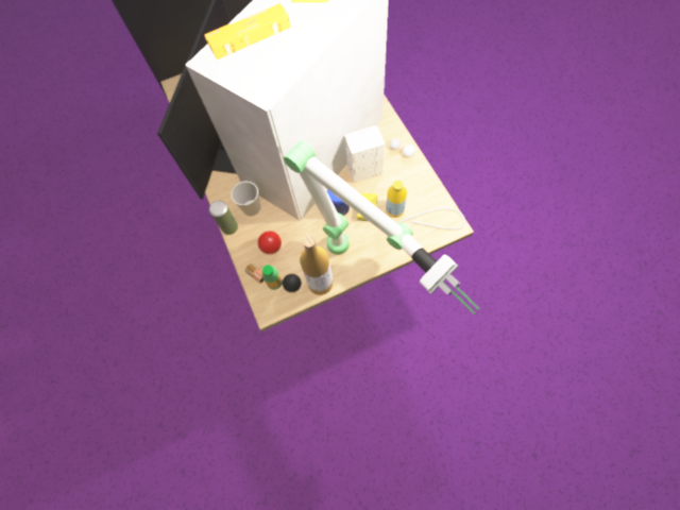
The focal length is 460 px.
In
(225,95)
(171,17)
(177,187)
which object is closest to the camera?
(225,95)

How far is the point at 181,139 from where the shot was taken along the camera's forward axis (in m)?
1.240

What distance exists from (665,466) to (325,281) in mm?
1601

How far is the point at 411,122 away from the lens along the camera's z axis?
99.04 inches

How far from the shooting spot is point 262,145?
45.65 inches

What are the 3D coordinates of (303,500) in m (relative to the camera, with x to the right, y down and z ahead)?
(-0.145, 0.970, 1.833)

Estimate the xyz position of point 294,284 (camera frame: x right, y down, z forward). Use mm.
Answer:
(-130, 84, 1335)

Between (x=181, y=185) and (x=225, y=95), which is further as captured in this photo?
(x=181, y=185)

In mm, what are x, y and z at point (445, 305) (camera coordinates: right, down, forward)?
(480, 229, 2110)

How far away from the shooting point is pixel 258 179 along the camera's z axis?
1386 mm

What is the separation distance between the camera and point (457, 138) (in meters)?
2.459

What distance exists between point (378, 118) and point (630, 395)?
5.031 feet

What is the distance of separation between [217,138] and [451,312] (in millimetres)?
1257

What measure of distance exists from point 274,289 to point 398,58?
1885 mm

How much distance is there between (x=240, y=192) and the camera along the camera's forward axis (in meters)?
1.458

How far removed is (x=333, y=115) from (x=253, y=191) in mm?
369

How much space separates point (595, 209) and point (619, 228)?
0.458 feet

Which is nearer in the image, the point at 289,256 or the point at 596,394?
the point at 289,256

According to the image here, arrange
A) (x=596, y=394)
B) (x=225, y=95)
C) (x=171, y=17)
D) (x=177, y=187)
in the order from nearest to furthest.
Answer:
(x=225, y=95) → (x=171, y=17) → (x=596, y=394) → (x=177, y=187)

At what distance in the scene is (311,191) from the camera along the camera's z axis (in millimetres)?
1168

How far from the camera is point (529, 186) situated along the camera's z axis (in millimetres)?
2324

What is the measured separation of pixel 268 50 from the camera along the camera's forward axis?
1.064m
